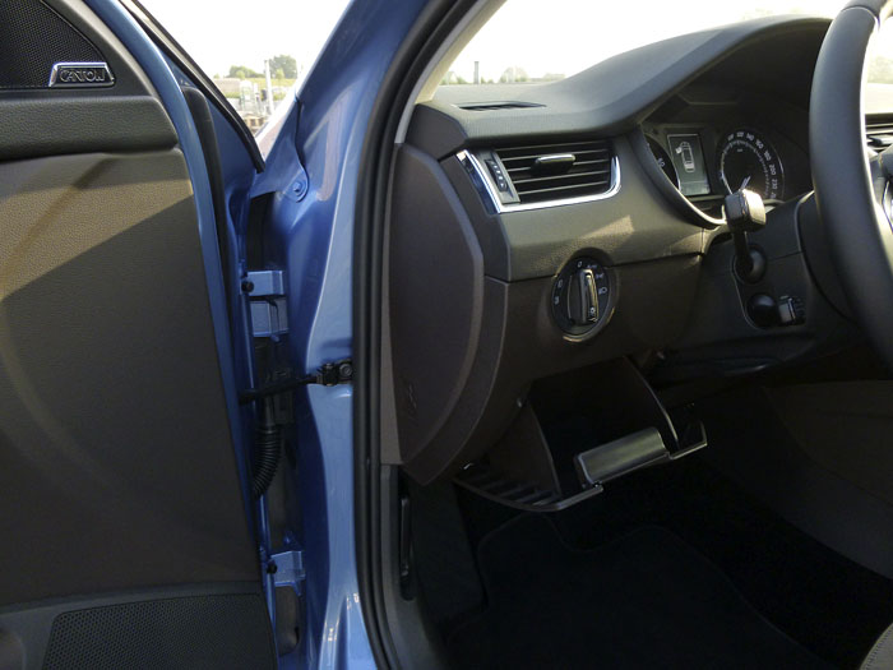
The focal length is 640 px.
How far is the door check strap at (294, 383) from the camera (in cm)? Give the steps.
Edge pixels: (239, 395), (353, 370)
Physical size ≈ 13.3 cm
Size in the image = sqrt((353 - 239)^2 + (395 - 370)^2) = 117 px
Distance = focal length * physical size / size in the image = 640 * 13.3 / 117 = 72.8 cm
